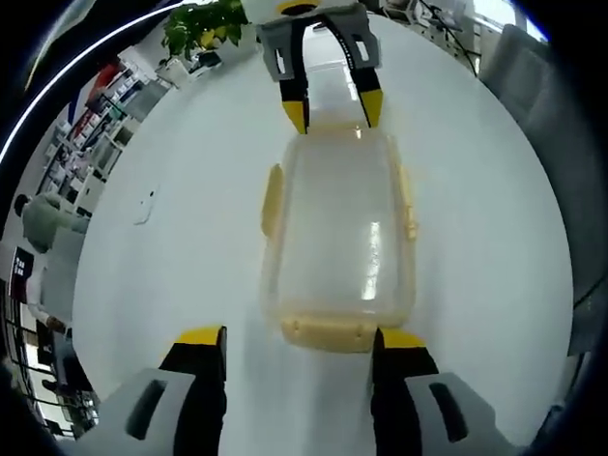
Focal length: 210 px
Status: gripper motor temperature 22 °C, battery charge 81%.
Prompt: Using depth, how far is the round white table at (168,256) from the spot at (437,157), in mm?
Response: 307

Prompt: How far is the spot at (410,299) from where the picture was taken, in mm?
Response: 120

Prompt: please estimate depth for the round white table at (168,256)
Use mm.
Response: 205

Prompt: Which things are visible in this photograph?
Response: Visible are a white table, a translucent container with yellowish clips, gripper fingers with yellow tips, a green plant, grey seating, shelves and a person in the background.

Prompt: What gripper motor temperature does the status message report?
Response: 22 °C

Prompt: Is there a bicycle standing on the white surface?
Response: No, there is no bicycle on the white surface.

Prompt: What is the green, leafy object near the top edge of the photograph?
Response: It is a plant.

